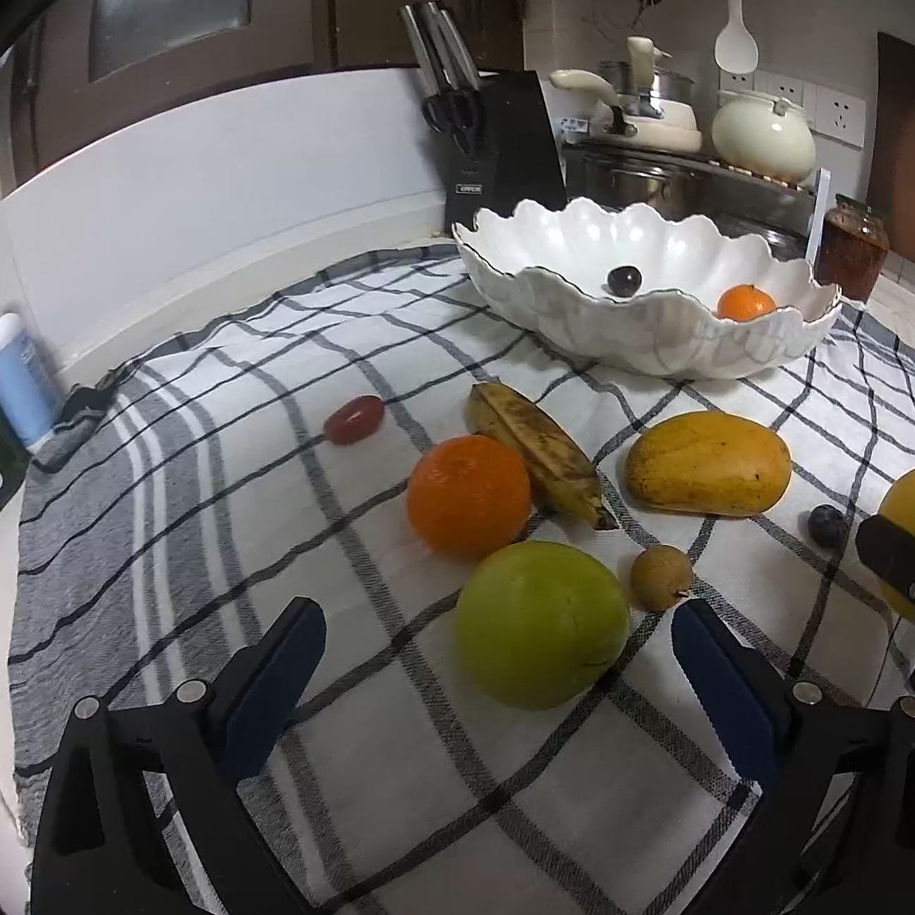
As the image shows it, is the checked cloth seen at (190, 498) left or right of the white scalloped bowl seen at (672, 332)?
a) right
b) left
b
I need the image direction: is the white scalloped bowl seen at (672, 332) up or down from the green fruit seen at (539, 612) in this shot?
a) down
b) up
b
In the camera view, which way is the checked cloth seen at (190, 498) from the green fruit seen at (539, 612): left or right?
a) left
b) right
a
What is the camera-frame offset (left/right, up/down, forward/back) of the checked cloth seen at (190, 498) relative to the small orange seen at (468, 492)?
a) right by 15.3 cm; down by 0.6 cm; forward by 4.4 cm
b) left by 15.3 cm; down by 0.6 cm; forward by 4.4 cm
b
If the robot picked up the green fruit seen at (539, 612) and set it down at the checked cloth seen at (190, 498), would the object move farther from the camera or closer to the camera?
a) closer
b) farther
b
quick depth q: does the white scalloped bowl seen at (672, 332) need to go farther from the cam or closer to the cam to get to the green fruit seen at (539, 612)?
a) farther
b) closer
b
